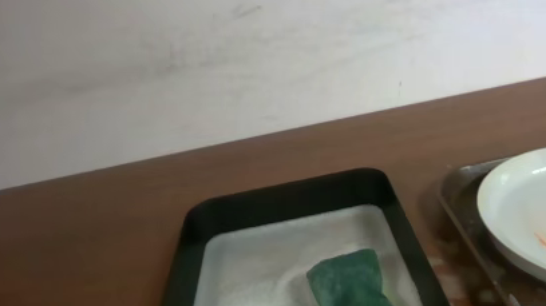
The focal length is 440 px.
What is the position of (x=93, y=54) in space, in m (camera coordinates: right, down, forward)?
(-0.231, -0.127, 0.583)

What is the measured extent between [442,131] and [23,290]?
484 mm

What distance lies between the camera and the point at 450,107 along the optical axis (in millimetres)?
573

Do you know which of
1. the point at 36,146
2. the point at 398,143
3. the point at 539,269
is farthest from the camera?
the point at 36,146

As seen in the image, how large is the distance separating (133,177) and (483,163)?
0.44 m

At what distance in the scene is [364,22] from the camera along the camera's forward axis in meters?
0.56

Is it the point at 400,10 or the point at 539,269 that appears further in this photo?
the point at 400,10

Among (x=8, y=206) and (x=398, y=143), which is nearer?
(x=398, y=143)

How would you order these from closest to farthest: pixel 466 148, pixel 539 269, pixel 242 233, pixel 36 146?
pixel 539 269, pixel 242 233, pixel 466 148, pixel 36 146

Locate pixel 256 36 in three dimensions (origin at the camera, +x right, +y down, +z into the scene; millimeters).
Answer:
(-20, -149, 572)

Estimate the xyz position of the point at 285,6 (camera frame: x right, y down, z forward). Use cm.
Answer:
(1.7, -18.4, 55.6)

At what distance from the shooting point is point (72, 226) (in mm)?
520

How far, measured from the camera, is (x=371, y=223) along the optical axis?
38.6 centimetres

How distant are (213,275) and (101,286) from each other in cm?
11.4

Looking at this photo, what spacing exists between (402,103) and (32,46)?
19.44 inches

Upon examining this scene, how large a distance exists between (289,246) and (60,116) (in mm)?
411

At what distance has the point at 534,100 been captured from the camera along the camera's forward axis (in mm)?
537

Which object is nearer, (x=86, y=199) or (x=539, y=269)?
(x=539, y=269)

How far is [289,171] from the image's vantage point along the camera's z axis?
0.52 metres

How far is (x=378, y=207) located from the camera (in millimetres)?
403

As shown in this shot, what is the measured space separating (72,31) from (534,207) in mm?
557

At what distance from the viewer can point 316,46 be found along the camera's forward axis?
22.72 inches

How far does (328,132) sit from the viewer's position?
58.7cm
